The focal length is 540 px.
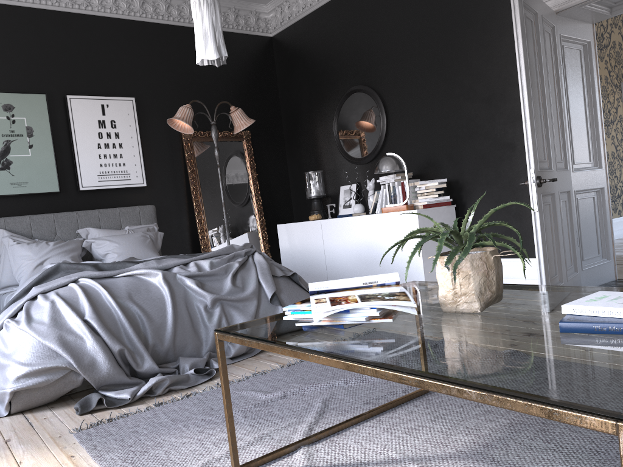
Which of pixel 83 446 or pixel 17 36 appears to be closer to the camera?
pixel 83 446

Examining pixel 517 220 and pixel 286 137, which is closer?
pixel 517 220

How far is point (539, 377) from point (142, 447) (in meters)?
1.90

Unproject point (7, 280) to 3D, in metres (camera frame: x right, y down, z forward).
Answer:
(-2.94, 0.35, 5.22)

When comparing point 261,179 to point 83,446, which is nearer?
point 83,446

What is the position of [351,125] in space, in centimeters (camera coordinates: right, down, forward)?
(48, -144, 652)

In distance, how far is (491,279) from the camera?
68.3 inches

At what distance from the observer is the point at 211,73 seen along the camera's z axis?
7.05m

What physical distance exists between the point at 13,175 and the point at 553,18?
531 cm

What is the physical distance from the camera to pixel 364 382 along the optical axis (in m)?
2.92

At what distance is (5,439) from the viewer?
275 cm

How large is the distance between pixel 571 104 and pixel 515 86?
50cm

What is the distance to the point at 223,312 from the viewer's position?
385 centimetres

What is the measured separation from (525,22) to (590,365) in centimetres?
334

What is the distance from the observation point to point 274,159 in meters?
7.59

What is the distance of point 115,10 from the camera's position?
629cm

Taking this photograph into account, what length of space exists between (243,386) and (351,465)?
1.26 metres

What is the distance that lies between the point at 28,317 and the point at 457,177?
13.1 ft

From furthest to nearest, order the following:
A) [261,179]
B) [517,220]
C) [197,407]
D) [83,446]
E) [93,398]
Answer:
[261,179], [517,220], [93,398], [197,407], [83,446]

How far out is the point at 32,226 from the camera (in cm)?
559

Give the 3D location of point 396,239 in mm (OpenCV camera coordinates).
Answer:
(833, -43, 5294)

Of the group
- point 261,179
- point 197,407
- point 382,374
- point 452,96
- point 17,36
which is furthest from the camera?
point 261,179

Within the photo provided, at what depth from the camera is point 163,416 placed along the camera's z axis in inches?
110
